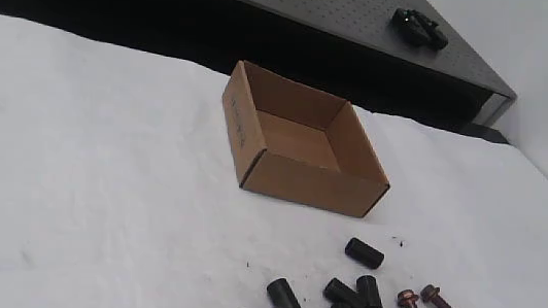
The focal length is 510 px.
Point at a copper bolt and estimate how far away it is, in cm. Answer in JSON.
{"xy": [430, 293], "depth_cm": 48.5}
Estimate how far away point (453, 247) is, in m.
0.588
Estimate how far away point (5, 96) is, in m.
0.430
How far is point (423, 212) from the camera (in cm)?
61.5
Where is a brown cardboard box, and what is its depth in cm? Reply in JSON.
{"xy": [301, 148], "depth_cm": 57.8}
